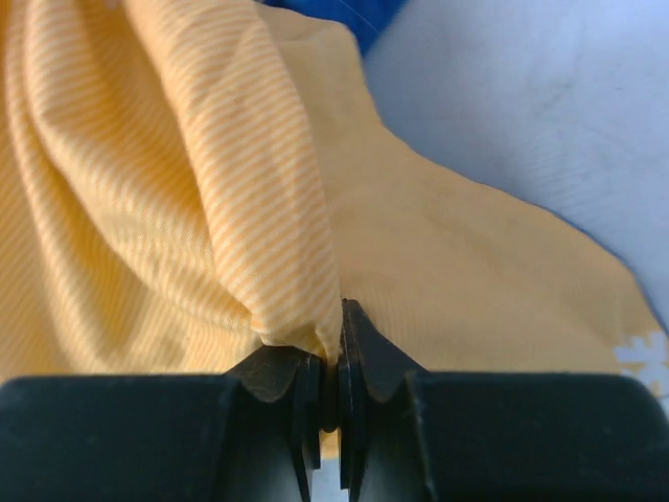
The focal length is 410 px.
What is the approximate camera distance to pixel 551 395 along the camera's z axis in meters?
0.032

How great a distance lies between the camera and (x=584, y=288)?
0.690 feet

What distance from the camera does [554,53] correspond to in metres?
0.227

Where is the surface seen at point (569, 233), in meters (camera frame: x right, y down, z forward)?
(0.127, -0.011, 0.217)

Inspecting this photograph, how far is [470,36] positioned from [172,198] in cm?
21.8

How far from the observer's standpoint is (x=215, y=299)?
0.121 meters

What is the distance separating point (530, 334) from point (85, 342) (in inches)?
7.84

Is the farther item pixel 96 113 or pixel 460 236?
pixel 460 236

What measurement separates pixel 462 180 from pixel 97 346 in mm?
193

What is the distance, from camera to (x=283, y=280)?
9.7cm

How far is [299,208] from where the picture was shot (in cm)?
10.4

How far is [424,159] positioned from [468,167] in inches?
1.56

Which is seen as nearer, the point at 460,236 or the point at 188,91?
the point at 188,91

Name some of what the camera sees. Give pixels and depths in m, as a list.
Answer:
- pillowcase [262,209]: 0.101 m

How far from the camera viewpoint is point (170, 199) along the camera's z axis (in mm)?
122

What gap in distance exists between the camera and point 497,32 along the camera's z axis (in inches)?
9.48

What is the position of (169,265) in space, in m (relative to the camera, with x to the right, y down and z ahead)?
(-0.049, 0.003, 0.124)

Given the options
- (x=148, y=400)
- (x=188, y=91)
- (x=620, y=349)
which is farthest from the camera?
(x=620, y=349)
